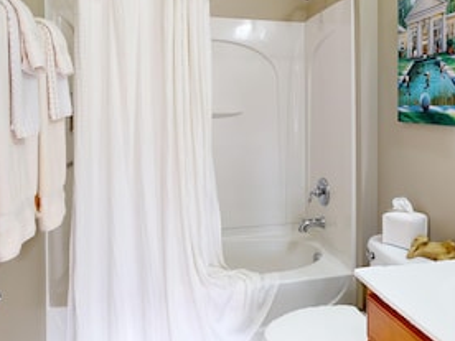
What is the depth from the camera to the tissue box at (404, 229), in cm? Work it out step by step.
Edges: (381, 229), (428, 229)
Real size parallel to the image plane: about 20.4 cm
Size in pixels = 428 - 381 = 47 px
Focal length: about 450 px
Distance from the camera = focal length * real size / size in pixels = 450 * 20.4 / 47 = 195.3 cm
